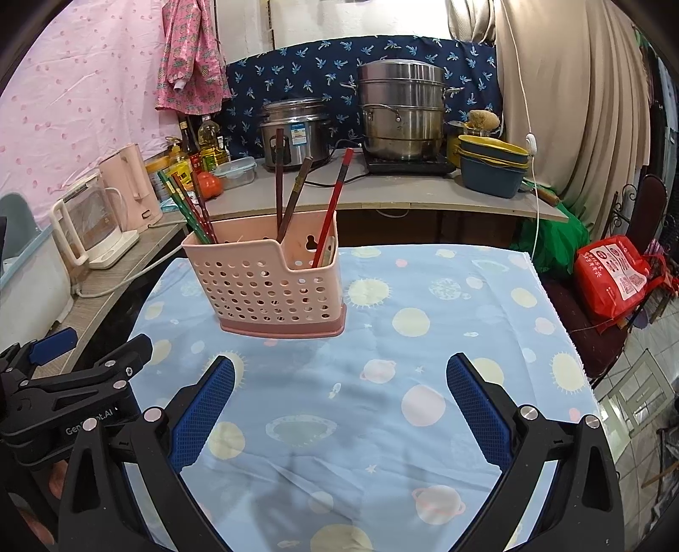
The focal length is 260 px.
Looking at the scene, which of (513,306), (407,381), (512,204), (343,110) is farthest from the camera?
(343,110)

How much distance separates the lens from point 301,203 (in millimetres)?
618

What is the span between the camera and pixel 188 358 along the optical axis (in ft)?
1.056

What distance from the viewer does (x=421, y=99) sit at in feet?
1.915

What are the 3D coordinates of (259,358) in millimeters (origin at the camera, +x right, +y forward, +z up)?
(-104, 316, -93)

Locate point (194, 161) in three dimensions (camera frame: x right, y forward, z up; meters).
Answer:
(-0.603, 0.871, 0.509)

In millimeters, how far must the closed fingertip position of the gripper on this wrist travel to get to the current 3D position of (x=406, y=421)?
162

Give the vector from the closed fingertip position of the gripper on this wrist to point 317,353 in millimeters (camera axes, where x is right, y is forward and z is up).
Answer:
(-31, 187, -47)

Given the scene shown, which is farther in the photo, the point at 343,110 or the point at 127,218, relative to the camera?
the point at 343,110

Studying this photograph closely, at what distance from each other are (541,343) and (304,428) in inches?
12.77

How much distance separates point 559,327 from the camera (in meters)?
0.295

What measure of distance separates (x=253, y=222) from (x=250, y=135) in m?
1.024

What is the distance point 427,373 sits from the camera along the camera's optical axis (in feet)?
0.914

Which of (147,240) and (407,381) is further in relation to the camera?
(147,240)

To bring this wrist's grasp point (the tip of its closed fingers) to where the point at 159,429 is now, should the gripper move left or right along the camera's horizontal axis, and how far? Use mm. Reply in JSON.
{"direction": "left", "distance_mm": 54}

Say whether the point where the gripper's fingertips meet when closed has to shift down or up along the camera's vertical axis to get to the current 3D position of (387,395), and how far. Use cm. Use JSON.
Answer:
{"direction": "down", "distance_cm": 8.2}

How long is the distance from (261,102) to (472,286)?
1123 millimetres

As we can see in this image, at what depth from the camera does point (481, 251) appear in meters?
0.457

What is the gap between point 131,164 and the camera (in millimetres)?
438

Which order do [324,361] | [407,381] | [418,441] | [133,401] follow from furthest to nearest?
[324,361] > [407,381] > [418,441] > [133,401]

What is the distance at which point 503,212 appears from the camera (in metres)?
0.564

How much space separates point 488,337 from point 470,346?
3.3 centimetres

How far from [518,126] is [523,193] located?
361mm

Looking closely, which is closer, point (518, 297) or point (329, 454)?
point (329, 454)

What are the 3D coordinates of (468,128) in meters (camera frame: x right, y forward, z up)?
(0.448, 0.728, 0.556)

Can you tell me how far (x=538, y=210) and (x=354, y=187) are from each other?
1.698 ft

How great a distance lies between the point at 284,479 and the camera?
19.9cm
